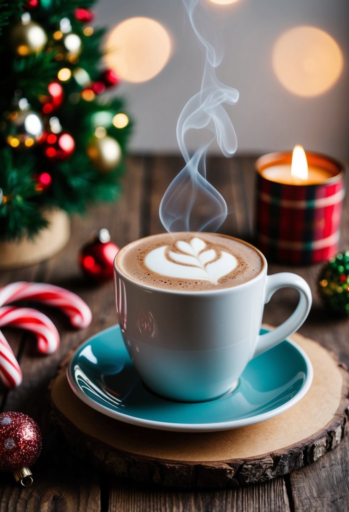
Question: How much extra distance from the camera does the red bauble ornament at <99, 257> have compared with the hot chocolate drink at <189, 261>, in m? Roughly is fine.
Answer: 0.19 metres

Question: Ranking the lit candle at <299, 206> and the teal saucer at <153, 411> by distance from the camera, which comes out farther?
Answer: The lit candle

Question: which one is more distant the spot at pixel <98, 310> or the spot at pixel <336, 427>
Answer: The spot at pixel <98, 310>

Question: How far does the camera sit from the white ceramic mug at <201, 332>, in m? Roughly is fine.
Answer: 0.52 metres

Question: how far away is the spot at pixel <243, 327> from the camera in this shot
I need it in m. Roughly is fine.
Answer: 0.54 metres

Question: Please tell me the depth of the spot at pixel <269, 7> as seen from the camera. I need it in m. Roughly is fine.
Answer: 1.05 metres

